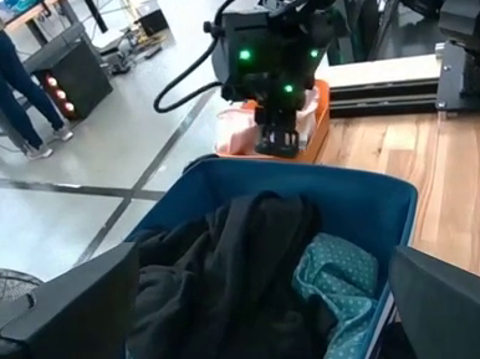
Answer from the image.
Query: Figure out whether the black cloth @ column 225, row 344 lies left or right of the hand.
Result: left
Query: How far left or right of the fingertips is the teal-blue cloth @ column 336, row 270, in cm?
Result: right 9.7
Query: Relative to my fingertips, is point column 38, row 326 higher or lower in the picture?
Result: lower
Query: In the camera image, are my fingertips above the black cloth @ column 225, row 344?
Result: yes
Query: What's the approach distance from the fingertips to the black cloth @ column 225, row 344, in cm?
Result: 20.9
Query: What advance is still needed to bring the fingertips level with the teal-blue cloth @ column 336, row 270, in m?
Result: 0.268
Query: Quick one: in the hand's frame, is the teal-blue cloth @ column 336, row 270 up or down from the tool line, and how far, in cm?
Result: down 15.2
